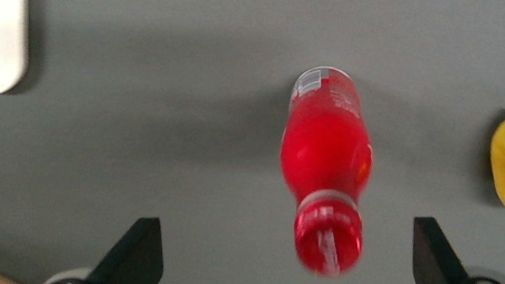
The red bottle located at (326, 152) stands 0.182 metres high.
